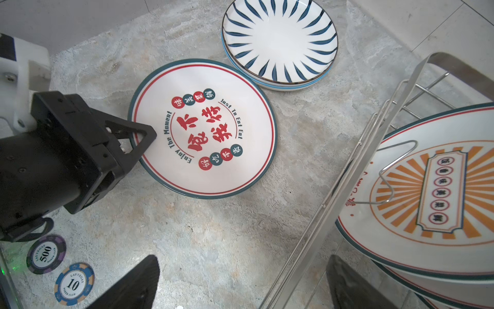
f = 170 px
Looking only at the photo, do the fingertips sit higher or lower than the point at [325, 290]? The fingertips are higher in the photo.
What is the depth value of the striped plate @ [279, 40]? The distance from the camera to the striped plate @ [279, 40] comes out to 0.310 meters.
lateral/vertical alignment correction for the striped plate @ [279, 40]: Getting the TCP in line with the striped plate @ [279, 40] takes 0.079 meters right and 0.137 meters up.
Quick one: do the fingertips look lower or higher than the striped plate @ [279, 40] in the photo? In the photo, the fingertips appear lower than the striped plate @ [279, 40].
